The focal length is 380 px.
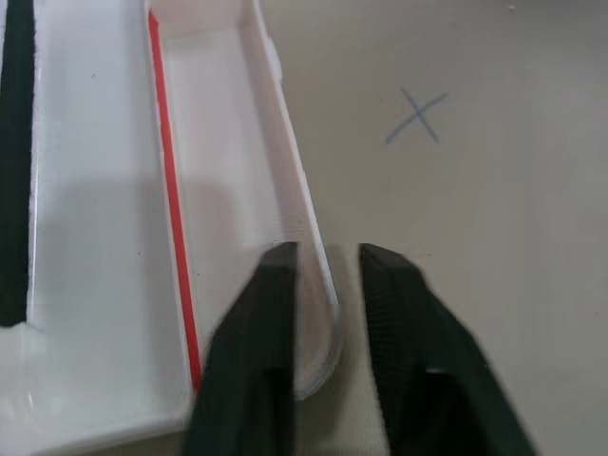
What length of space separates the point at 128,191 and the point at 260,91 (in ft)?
0.190

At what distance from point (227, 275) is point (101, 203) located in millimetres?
49

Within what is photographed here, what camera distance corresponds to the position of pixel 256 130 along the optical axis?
5.15 inches

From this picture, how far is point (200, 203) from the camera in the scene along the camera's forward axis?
13.0 cm

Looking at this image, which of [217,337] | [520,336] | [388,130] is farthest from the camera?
[388,130]

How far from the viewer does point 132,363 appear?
104 mm

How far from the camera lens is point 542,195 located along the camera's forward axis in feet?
0.396

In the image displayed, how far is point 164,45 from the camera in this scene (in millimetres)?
143

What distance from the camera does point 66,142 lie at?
0.429 feet

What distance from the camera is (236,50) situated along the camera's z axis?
0.143 m

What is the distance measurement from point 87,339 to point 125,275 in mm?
21

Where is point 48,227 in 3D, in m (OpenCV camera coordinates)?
(-0.080, -0.001, 0.117)

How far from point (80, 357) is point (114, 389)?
0.014m

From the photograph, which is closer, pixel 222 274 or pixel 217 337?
pixel 217 337

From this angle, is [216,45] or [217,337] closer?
[217,337]

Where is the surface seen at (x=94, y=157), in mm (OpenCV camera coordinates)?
(-73, -25, 130)

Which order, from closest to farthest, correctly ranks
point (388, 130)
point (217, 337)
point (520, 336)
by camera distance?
1. point (217, 337)
2. point (520, 336)
3. point (388, 130)

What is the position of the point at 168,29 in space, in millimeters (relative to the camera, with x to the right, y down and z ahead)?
(-52, -77, 143)

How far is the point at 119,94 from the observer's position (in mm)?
137

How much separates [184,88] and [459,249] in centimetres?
11.0

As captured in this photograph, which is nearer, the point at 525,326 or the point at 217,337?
the point at 217,337

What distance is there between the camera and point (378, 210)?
4.65 inches
